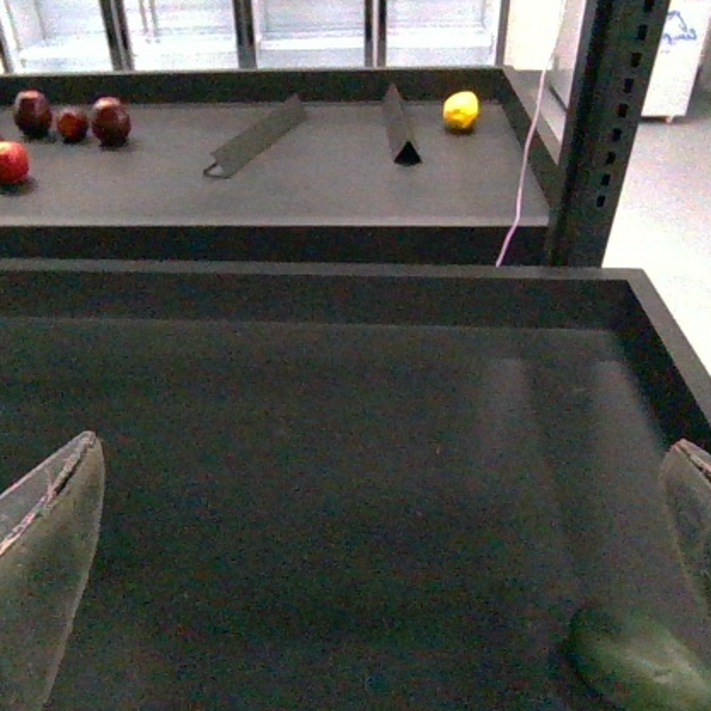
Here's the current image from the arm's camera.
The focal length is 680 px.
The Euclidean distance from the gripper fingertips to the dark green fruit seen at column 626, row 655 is 428 mm.
